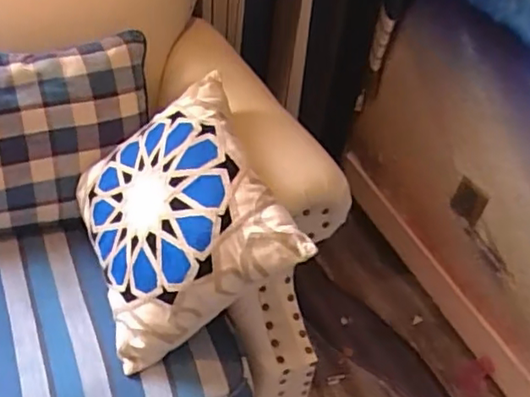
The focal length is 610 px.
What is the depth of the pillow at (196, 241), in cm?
101.8
